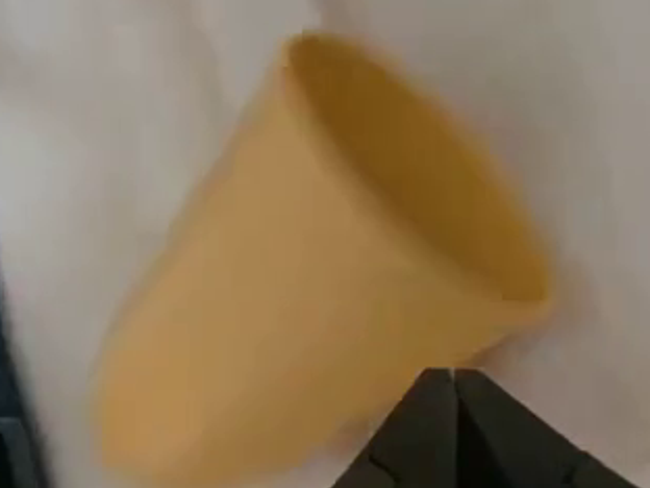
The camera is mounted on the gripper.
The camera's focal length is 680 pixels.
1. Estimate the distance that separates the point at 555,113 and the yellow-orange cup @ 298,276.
94 mm
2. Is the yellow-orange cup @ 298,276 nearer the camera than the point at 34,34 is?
yes
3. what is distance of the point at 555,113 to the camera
185 mm
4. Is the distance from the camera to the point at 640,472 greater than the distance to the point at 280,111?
yes
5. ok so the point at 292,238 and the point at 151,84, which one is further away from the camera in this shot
the point at 151,84
